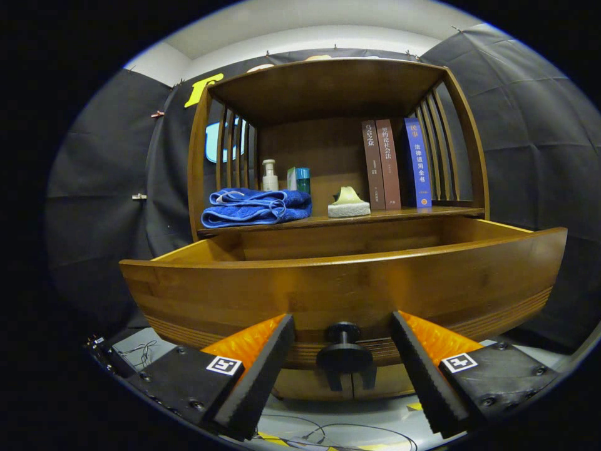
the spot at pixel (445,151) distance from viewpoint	0.381 m
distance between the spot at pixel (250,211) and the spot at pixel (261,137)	0.480 m
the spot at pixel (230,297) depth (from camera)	0.146 m
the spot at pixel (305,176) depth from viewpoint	0.540 m
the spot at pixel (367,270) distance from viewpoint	0.122 m
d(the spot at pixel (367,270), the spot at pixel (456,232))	0.335 m
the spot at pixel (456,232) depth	0.324 m
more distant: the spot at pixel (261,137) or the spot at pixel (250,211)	the spot at pixel (261,137)
